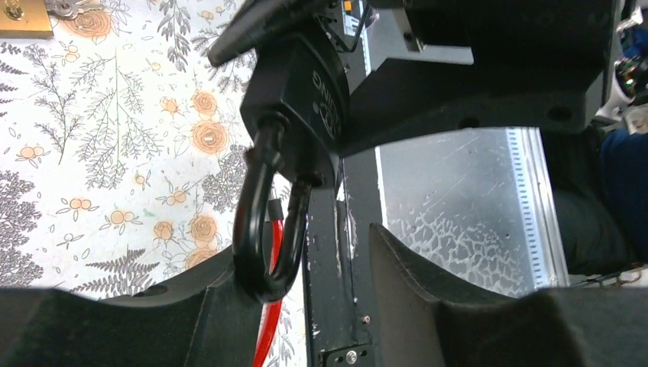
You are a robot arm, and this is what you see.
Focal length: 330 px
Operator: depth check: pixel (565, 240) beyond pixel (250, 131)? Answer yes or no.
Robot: Yes
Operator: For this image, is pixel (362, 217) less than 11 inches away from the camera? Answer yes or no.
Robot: No
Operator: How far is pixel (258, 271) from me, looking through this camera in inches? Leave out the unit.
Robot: 4.1
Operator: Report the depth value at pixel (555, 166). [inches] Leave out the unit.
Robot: 31.6
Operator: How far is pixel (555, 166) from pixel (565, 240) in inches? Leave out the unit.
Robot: 7.6
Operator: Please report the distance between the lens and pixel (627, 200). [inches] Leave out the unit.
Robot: 30.1
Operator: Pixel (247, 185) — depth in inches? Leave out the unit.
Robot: 3.9
